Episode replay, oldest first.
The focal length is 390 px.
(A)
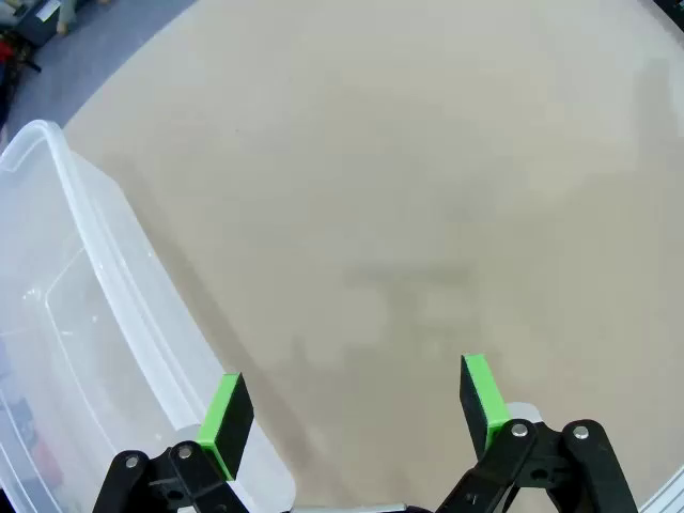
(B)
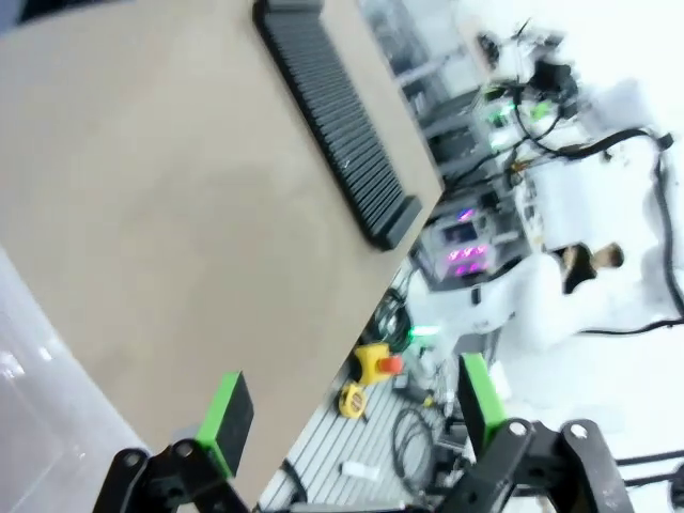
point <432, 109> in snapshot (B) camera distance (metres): 2.800
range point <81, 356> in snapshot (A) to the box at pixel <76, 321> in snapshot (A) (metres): 0.032
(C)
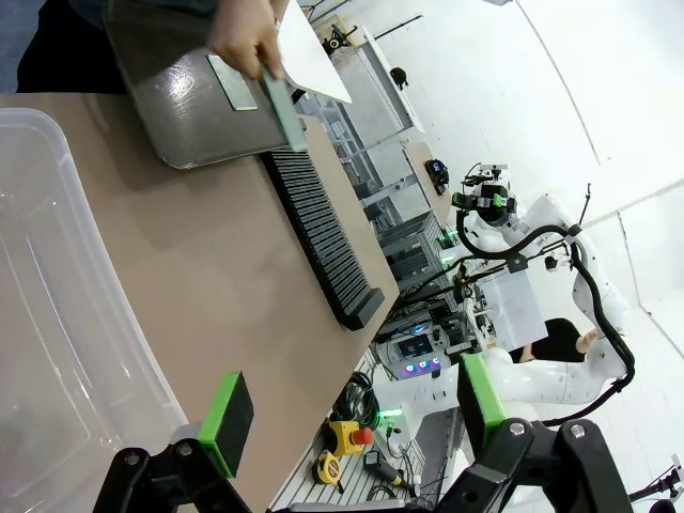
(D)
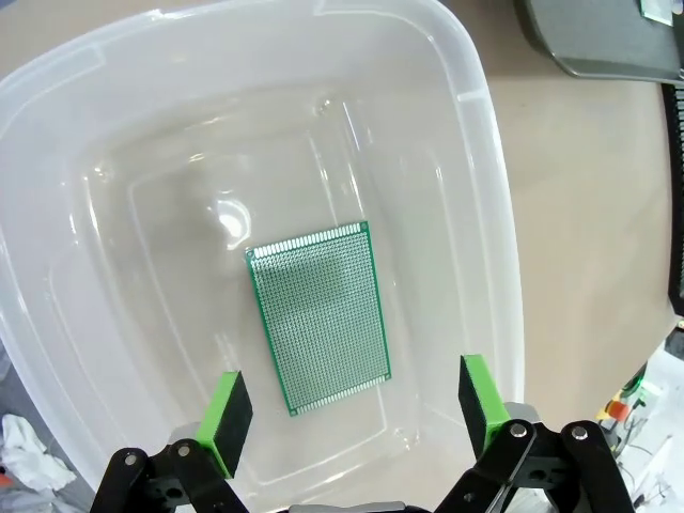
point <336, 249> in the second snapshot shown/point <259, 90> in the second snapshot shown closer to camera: point <259, 90> in the second snapshot shown
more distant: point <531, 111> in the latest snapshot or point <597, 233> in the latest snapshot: point <597, 233> in the latest snapshot
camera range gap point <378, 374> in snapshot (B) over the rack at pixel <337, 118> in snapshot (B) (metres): 0.136
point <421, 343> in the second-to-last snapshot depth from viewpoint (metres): 2.828
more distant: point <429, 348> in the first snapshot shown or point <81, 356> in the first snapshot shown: point <81, 356> in the first snapshot shown
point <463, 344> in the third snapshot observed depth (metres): 2.743
